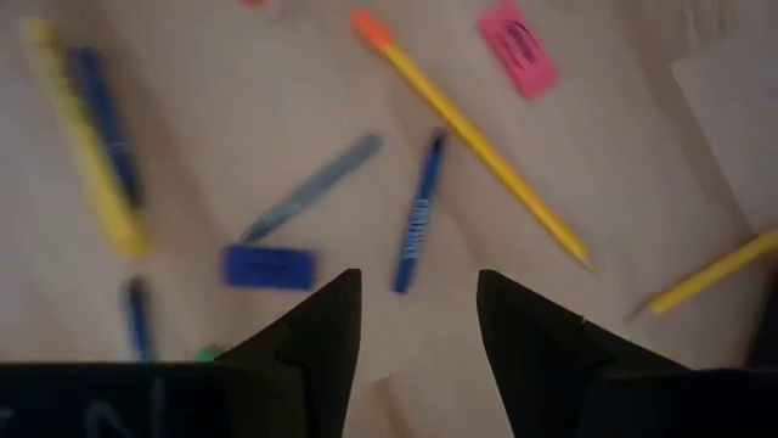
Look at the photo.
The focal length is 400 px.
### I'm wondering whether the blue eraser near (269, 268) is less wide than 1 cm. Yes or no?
No

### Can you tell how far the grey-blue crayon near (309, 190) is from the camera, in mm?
Roughly 206 mm

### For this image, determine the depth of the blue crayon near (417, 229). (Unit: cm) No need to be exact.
Roughly 20 cm

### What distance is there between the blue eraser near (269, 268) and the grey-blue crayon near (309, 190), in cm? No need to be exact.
Roughly 5 cm

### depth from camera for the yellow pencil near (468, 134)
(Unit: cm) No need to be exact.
Roughly 20 cm

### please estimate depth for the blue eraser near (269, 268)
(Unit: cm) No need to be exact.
Roughly 20 cm

